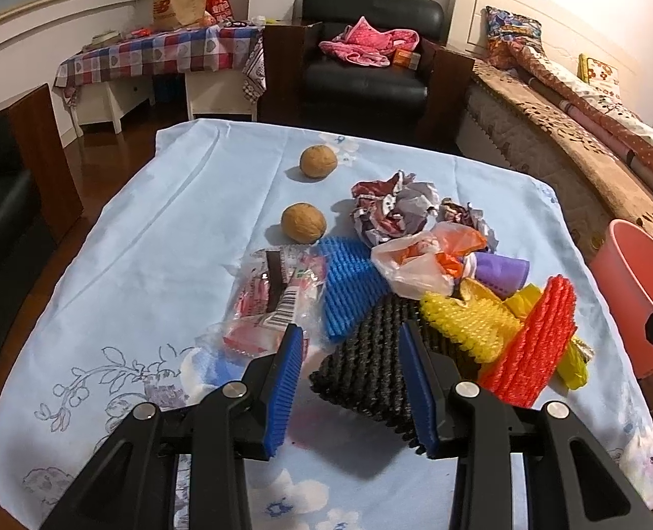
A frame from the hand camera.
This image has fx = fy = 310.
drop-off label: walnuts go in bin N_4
**Question:** Tell me which of the spot at pixel <363, 367> and the tabletop @ <147, 246> sits nearer to the lens.
**Answer:** The spot at pixel <363, 367>

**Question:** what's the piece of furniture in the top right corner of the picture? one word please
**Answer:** bed

**Question:** distance the spot at pixel <501, 407> and the spot at pixel <116, 119>
[centimeters] Round it. Write numbers in words.
**Answer:** One hundred ninety-nine centimetres

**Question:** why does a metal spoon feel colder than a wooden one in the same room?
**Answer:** metal conducts heat away from your hand faster than wood does.

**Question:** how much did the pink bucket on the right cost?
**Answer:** can't tell from a photo

**Question:** How far does the tabletop @ <147, 246> sit from the spot at pixel <247, 38>, in centimeters? Round it. Write numbers in words.
**Answer:** One hundred twenty-six centimetres

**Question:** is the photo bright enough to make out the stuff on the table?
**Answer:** yes, it's well lit and the items on the table are easy to see.

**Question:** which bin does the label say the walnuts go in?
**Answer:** bin N_4

